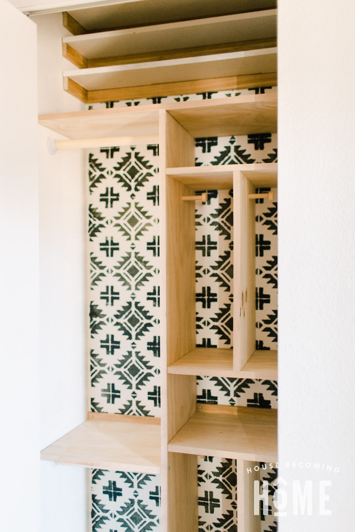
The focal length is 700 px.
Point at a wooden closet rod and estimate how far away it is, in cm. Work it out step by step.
Pixel: (100, 142)
Endpoints: (47, 146), (157, 139)
Size in the image = √((157 − 47)² + (146 − 139)²) = 110 px
Real size ≈ 42.9 cm
Depth = focal length × real size / size in the image = 700 × 42.9 / 110 = 273.0 cm
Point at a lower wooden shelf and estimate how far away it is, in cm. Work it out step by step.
Pixel: (111, 444)
Endpoints: (41, 451), (159, 442)
Size in the image = √((159 − 41)² + (451 − 442)²) = 118 px
Real size ≈ 46.4 cm
Depth = focal length × real size / size in the image = 700 × 46.4 / 118 = 275.3 cm
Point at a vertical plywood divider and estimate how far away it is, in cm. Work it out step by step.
Pixel: (244, 270)
Endpoints: (241, 172), (241, 368)
Size in the image = 368 − 172 = 196 px
Real size ≈ 71.2 cm
Depth = focal length × real size / size in the image = 700 × 71.2 / 196 = 254.3 cm
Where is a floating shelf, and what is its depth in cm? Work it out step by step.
Pixel: (182, 112)
Endpoints: (40, 123), (276, 113)
Size in the image = √((276 − 40)² + (123 − 113)²) = 236 px
Real size ≈ 87.8 cm
Depth = focal length × real size / size in the image = 700 × 87.8 / 236 = 260.4 cm
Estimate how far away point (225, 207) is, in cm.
291.4
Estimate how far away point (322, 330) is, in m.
2.142
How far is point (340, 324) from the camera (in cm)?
212.8
